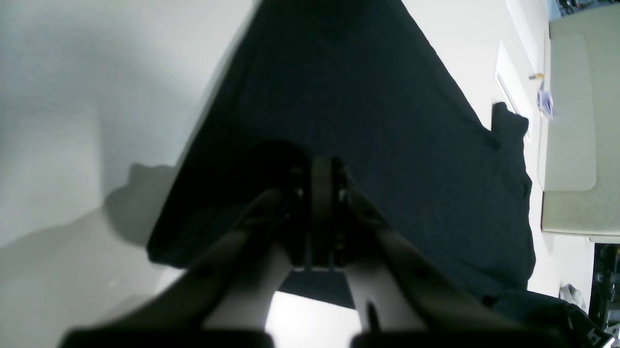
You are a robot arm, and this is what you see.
Please report the distance between the lens and the spot at pixel <295, 331>. I need it in millimetres. Tell me briefly.
193 mm or so.
Is the spot at pixel <203, 26> less than 300 mm out from the lens? True or false?
true
What's the distance from my viewpoint to the spot at pixel <374, 186> in millimetres? Tell me briefly.
251 mm or so.
Estimate the distance that separates the spot at pixel <400, 94> and the spot at pixel <453, 135>. I need it in millimetres. Tell me briefly.
Best guess: 112 mm.
What distance separates the spot at pixel <241, 25> from the camera in millimetres? Tell me briefly.
About 181 mm from the camera.
how far away is the spot at pixel <203, 26> from the spot at pixel <241, 25>
I need it in millimetres. Tell me briefly.
Just about 26 mm.
How much distance separates the camera from the spot at pixel <400, 94> in millimetres? Tell me briefly.
Roughly 282 mm.
The spot at pixel <180, 155> — depth in millimetres? Tell me briefly.
Estimated at 156 mm.
